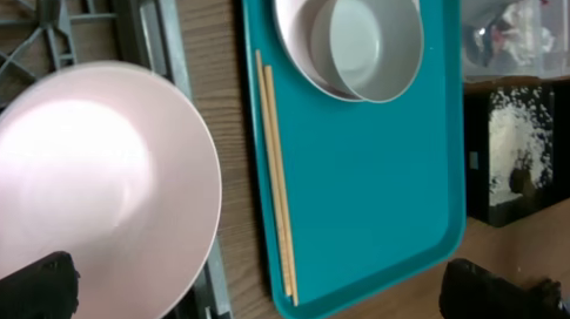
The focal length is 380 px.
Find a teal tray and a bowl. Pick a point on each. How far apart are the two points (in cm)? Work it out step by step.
Teal tray: at (373, 155), depth ≈ 43.2 cm
Bowl: at (368, 33), depth ≈ 40.8 cm
Gap in the image plane ≈ 13.2 cm
Depth gap = 43.2 - 40.8 = 2.4 cm
Distance = sqrt(gap in the image plane^2 + depth gap^2) = sqrt(13.2^2 + 2.4^2) = 13.4 cm
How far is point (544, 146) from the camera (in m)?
0.62
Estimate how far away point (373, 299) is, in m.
0.45
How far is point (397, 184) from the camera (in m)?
0.46
